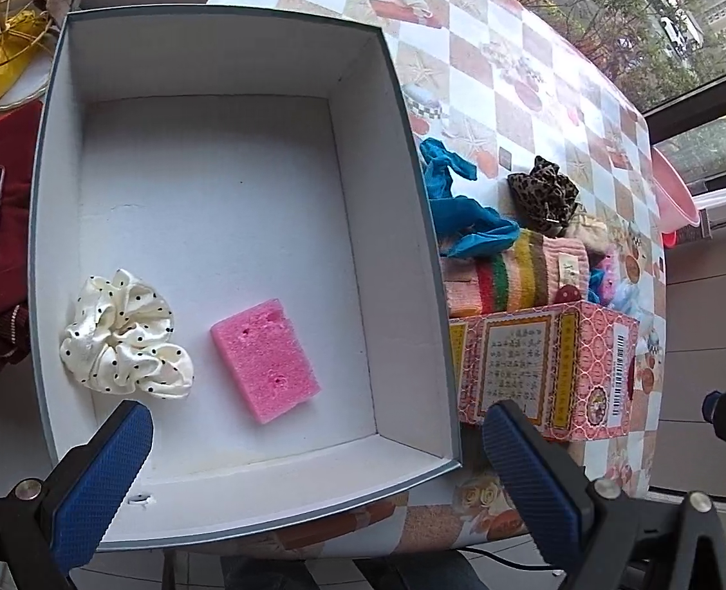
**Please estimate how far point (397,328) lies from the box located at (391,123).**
Around 5.1 inches.

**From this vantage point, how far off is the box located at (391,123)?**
That's 9.2 inches.

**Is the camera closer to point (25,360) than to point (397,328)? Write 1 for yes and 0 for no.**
0

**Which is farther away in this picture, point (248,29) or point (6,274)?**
Point (6,274), I'd say.

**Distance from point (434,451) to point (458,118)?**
They're about 12.5 inches apart.

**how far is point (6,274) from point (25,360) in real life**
About 14.3 inches apart.

